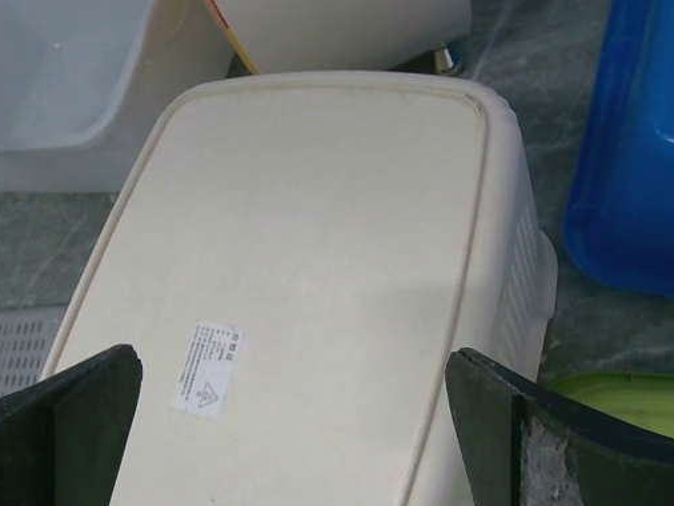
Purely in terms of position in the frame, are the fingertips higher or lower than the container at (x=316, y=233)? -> The fingertips are lower in the frame.
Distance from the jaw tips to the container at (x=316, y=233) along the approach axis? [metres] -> 0.11 metres or so.
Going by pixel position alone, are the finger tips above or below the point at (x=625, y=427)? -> The finger tips appear above the point at (x=625, y=427) in the shot.
